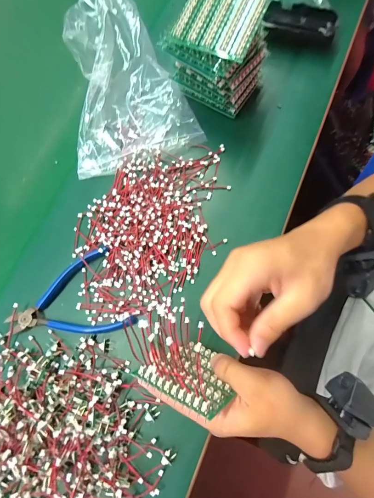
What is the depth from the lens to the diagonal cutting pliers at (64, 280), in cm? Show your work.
Opposite edges: (14, 317), (137, 318)
True size parallel to the image plane ≈ 14.6 cm
Apparent size = √((137 − 14)² + (318 − 317)²) = 123 px
Focal length ≈ 270 px
Distance = focal length × true size ÷ apparent size = 270 × 14.6 ÷ 123 = 32.0 cm
